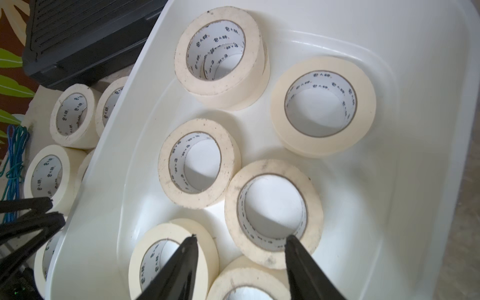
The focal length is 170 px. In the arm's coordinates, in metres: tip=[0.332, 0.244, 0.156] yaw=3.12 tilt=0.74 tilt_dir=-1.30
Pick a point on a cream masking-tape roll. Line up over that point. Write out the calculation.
Cream masking-tape roll: pixel (72, 118)
Spot straight below the gripper: (265, 215)
Gap right in the image: about -0.396 m
Gap up in the image: about 0.166 m
Image right, in the arm's axes = (cos(yaw), sin(yaw)) = (cos(3.12), sin(3.12)) = (-1.000, 0.022)
Image up, in the arm's axes = (-sin(yaw), cos(yaw)) = (-0.022, -1.000)
Move = gap right * image right + gap up * image up = -0.396 * (-1.000, 0.022) + 0.166 * (-0.022, -1.000) = (0.392, -0.175) m
New position = tip + move = (0.332, 0.244) + (0.392, -0.175) = (0.724, 0.069) m
Distance to move = sqrt(0.392^2 + (-0.175)^2) = 0.429 m
Lined up before the move (within 0.02 m)? 0.429 >= 0.02, so no
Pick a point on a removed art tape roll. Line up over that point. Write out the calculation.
Removed art tape roll: pixel (324, 73)
Spot straight below the gripper: (265, 215)
Gap right in the image: about 0.080 m
Gap up in the image: about 0.164 m
Image right, in the arm's axes = (cos(yaw), sin(yaw)) = (cos(3.12), sin(3.12)) = (-1.000, 0.022)
Image up, in the arm's axes = (-sin(yaw), cos(yaw)) = (-0.022, -1.000)
Move = gap right * image right + gap up * image up = 0.080 * (-1.000, 0.022) + 0.164 * (-0.022, -1.000) = (-0.084, -0.162) m
New position = tip + move = (0.332, 0.244) + (-0.084, -0.162) = (0.248, 0.082) m
Distance to move = sqrt((-0.084)^2 + (-0.162)^2) = 0.182 m
Lined up before the move (within 0.02 m)? 0.182 >= 0.02, so no
